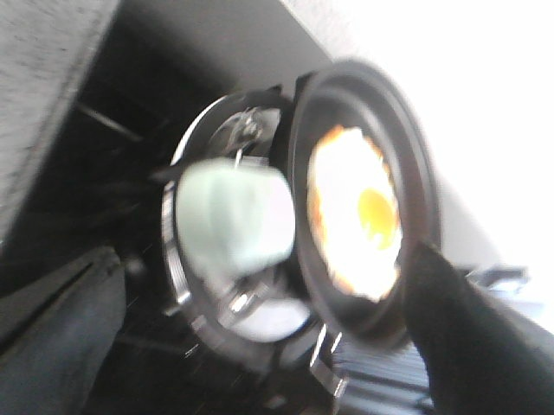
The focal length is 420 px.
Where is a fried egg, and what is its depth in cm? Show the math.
Position in the image: (352, 205)
Edge pixels: (339, 125), (366, 298)
Span in pixels = √((366 - 339)² + (298 - 125)²) = 175 px
Actual span ≈ 10.7 cm
Distance = focal length · actual span / span in pixels = 420 · 10.7 / 175 = 25.7 cm
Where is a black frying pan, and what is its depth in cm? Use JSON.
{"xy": [349, 94], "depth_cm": 26.4}
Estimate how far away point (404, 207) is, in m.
0.310
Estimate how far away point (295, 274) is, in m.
0.191
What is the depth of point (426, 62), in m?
0.506
